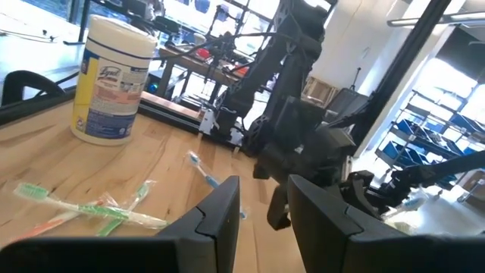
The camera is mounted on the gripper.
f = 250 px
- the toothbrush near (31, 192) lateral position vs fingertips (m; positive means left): 0.263
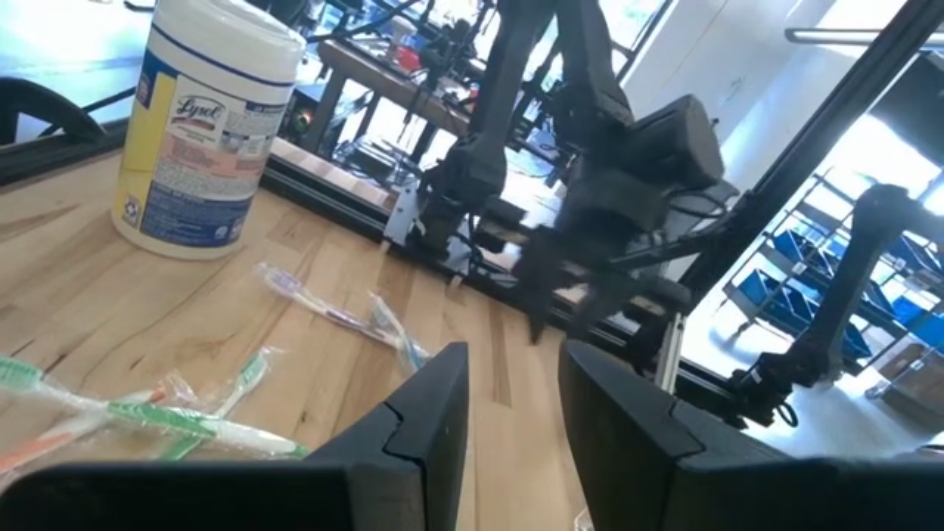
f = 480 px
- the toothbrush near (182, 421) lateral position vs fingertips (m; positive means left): 0.193
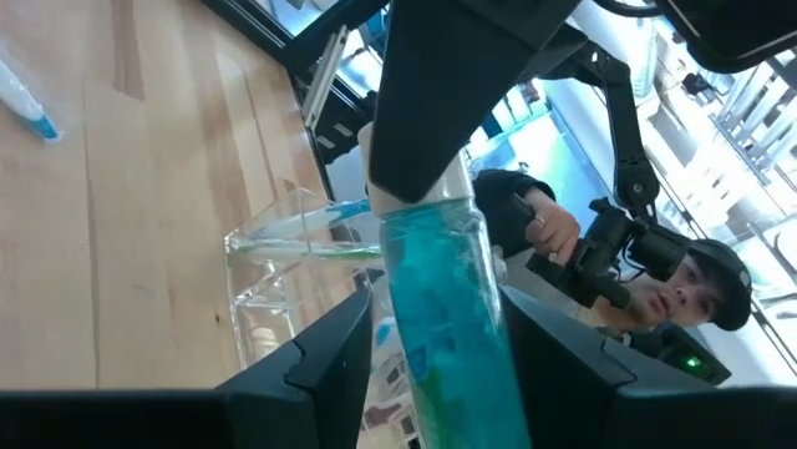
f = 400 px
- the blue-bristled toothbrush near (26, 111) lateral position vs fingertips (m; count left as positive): 0.219
